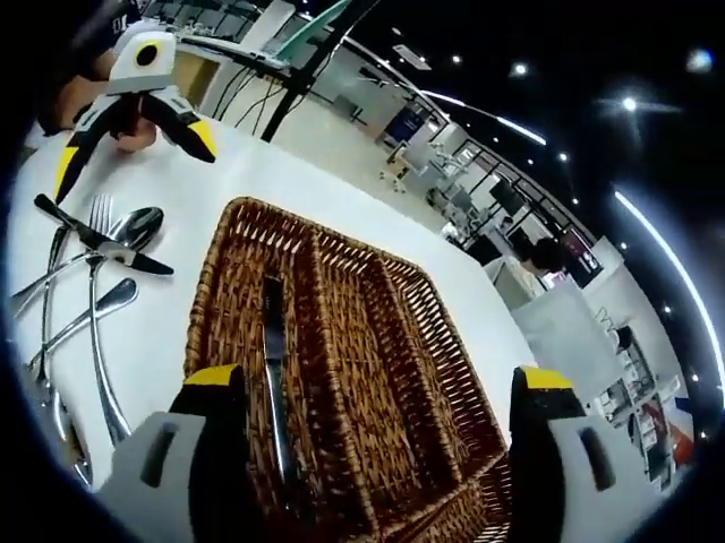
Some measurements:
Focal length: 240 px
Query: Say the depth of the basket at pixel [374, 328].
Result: The camera is 0.240 meters from the basket at pixel [374, 328].
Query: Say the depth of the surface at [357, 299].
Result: The camera is 0.260 meters from the surface at [357, 299].
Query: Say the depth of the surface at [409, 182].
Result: The camera is 4.436 meters from the surface at [409, 182].
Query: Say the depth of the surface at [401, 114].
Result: The camera is 4.863 meters from the surface at [401, 114].
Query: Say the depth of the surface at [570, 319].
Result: The camera is 0.616 meters from the surface at [570, 319].
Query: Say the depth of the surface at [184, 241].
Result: The camera is 0.166 meters from the surface at [184, 241].
